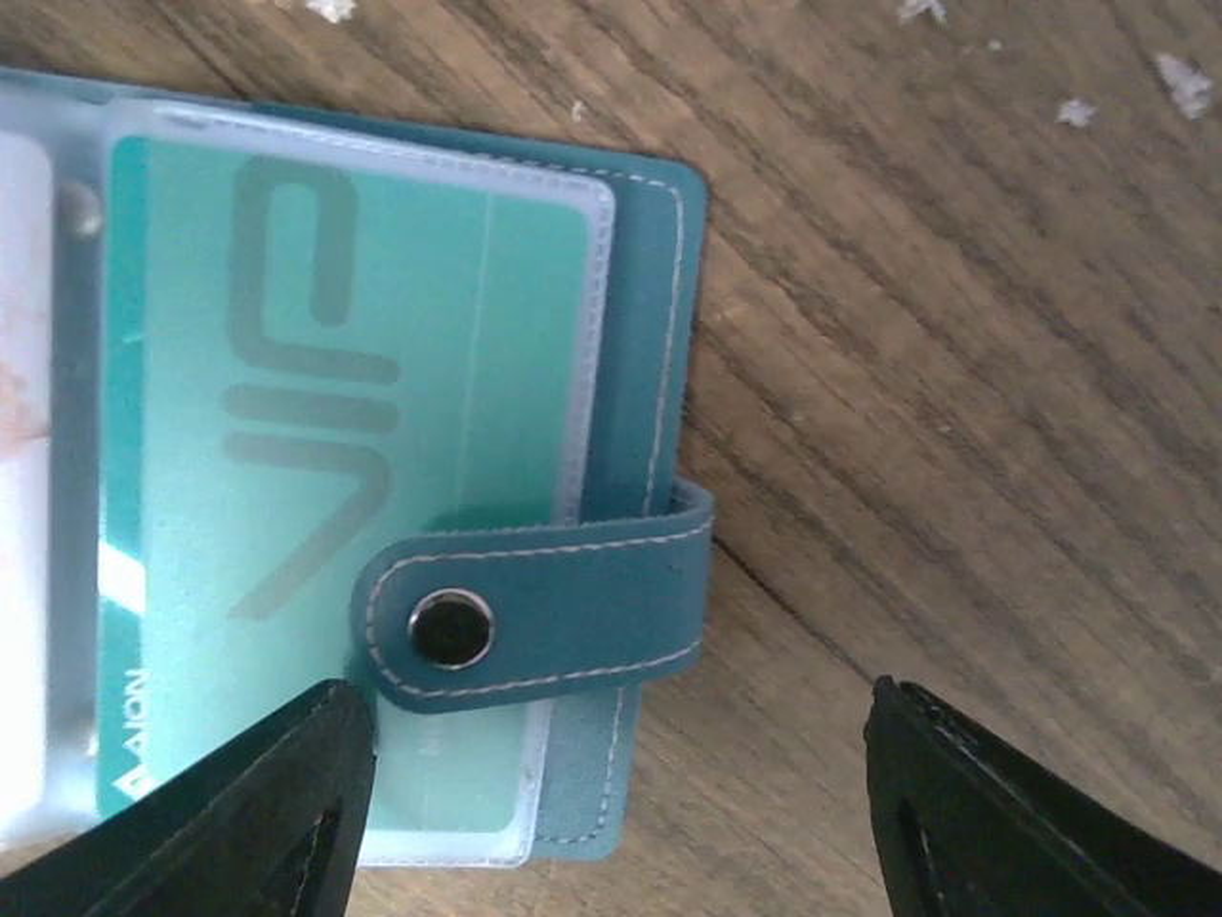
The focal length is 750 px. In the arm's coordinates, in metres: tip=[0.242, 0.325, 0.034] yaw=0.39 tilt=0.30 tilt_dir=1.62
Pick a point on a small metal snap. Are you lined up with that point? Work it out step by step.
Small metal snap: at (451, 619)
Going straight down, the gripper lands at: (609, 679)
Offset right in the picture ≈ -0.020 m
Offset up in the picture ≈ 0.017 m
Picture right, in the arm's axes = (cos(yaw), sin(yaw)) = (cos(0.39), sin(0.39)) = (0.925, 0.380)
Picture up, in the arm's axes = (-sin(yaw), cos(yaw)) = (-0.380, 0.925)
Move = offset right × picture right + offset up × picture up = -0.020 × (0.925, 0.380) + 0.017 × (-0.380, 0.925) = (-0.025, 0.008) m
New position = tip + move = (0.242, 0.325) + (-0.025, 0.008) = (0.217, 0.333) m
Distance to move = √((-0.025)² + 0.008²) = 0.026 m
Lined up (within 0.02 m)? 0.026 ≥ 0.02, so no
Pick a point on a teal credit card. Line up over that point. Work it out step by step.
Teal credit card: at (354, 352)
Going straight down, the gripper lands at: (609, 679)
Offset right in the picture ≈ -0.031 m
Offset up in the picture ≈ 0.047 m
Picture right, in the arm's axes = (cos(yaw), sin(yaw)) = (cos(0.39), sin(0.39)) = (0.925, 0.380)
Picture up, in the arm's axes = (-sin(yaw), cos(yaw)) = (-0.380, 0.925)
Move = offset right × picture right + offset up × picture up = -0.031 × (0.925, 0.380) + 0.047 × (-0.380, 0.925) = (-0.047, 0.032) m
New position = tip + move = (0.242, 0.325) + (-0.047, 0.032) = (0.195, 0.357) m
Distance to move = √((-0.047)² + 0.032²) = 0.057 m
Lined up to begin with (within 0.02 m)? 0.057 ≥ 0.02, so no
